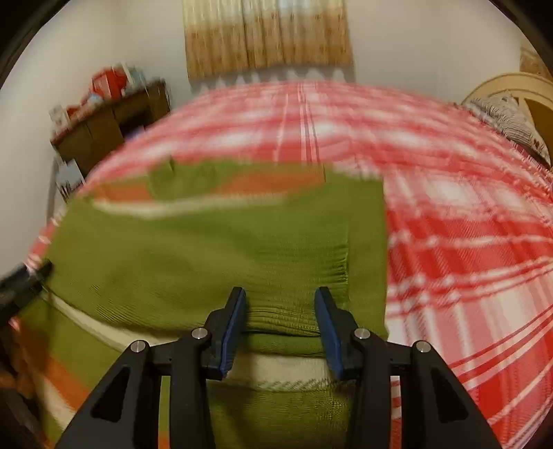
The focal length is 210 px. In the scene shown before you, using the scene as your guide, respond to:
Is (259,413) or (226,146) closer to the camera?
(259,413)

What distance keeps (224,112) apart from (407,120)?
486 millimetres

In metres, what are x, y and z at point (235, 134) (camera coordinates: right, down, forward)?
(-0.079, -0.189, 0.350)

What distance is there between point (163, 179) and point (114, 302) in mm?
185

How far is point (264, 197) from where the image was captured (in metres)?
0.199

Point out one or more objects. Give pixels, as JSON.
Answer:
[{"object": "pillow", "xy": [512, 124]}]

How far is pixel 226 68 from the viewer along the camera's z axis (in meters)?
1.411

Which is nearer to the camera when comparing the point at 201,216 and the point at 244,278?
the point at 244,278

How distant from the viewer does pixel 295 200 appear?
18.2 cm

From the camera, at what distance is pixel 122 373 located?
0.049 metres

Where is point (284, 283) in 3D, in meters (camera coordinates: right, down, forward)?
(0.003, 0.027, 0.124)

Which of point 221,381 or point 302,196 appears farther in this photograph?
point 302,196

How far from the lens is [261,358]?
0.103 metres

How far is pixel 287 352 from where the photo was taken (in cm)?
10.2

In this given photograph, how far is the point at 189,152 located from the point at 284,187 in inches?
8.35

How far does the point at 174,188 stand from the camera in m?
0.232

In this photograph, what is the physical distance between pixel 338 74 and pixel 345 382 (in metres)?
2.092

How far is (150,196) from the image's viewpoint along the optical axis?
228mm
